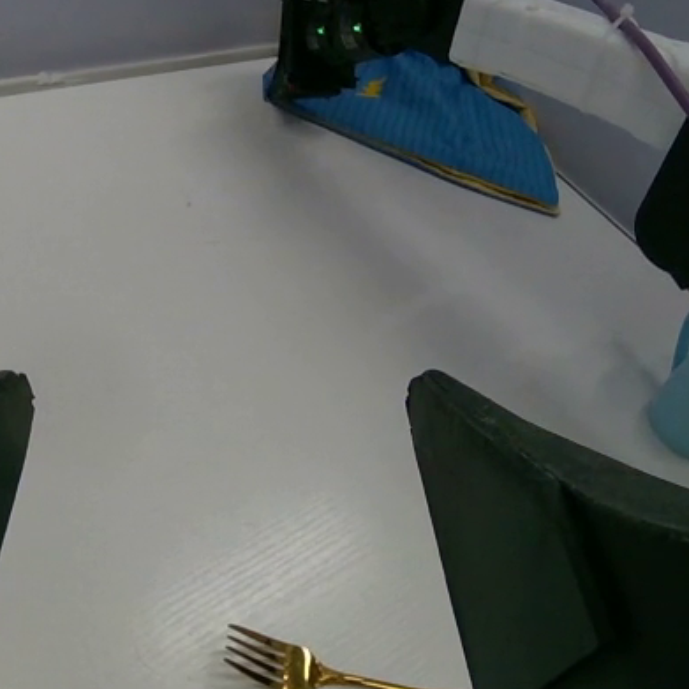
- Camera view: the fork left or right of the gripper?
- I'm going with right.
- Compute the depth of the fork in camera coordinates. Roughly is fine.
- 39cm from the camera.
